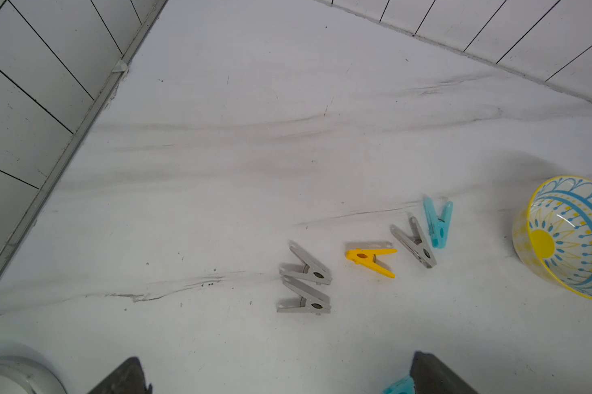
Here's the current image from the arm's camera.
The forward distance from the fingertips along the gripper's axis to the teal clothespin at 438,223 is 211 millimetres.
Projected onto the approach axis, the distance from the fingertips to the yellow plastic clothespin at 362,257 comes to 187 millimetres.
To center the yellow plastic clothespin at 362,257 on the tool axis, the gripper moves 102 millimetres to the right and 91 millimetres down.
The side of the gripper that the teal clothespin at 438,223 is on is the right.
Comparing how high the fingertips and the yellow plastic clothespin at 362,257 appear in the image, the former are lower.
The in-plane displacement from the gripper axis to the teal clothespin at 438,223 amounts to 192 millimetres to the right and 65 millimetres down.
